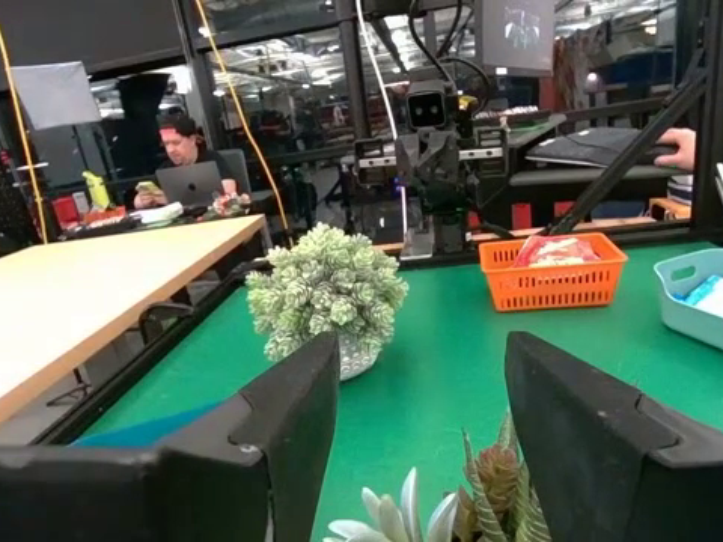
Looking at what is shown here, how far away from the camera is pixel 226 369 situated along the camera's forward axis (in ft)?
1.76

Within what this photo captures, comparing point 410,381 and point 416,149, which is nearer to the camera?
point 410,381

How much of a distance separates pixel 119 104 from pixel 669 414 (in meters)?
3.62

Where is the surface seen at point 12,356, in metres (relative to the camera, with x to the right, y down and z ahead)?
(-0.446, 0.109, 0.619)

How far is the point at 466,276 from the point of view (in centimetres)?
69.3

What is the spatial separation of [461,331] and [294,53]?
2.96 m

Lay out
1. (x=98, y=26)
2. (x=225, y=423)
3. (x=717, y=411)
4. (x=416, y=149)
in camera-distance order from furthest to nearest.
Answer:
(x=98, y=26)
(x=416, y=149)
(x=717, y=411)
(x=225, y=423)

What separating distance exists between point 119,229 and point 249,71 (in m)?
1.56

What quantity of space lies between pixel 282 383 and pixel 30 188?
251.3 cm

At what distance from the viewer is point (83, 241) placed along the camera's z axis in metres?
1.42

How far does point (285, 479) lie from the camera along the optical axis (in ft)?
0.22

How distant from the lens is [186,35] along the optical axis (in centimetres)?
293.4

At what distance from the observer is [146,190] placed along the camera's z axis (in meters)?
2.51

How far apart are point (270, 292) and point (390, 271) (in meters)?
0.11

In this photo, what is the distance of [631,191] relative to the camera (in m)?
0.91

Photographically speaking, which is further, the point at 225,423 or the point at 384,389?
the point at 384,389

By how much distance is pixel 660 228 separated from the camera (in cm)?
72.2

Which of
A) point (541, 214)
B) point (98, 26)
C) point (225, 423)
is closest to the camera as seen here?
point (225, 423)

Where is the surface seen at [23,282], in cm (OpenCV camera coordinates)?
(-71.9, 2.4, 103.2)

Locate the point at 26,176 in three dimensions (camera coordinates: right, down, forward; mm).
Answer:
(-1457, -409, 2113)

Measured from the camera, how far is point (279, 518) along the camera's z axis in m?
0.07

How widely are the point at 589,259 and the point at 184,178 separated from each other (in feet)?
7.16
